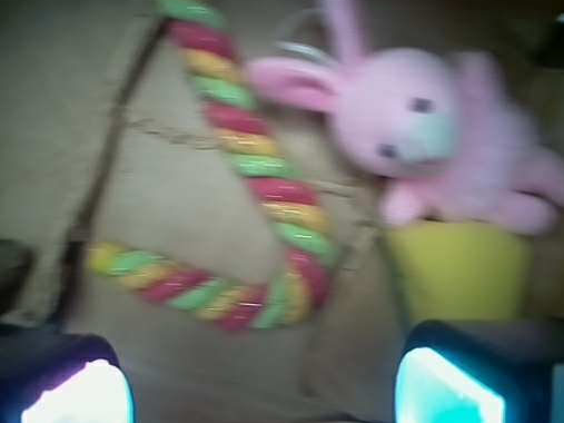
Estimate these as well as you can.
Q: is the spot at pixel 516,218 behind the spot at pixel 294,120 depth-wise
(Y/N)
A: N
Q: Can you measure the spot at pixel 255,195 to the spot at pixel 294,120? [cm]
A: 3.4
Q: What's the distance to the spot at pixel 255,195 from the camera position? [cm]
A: 13.7
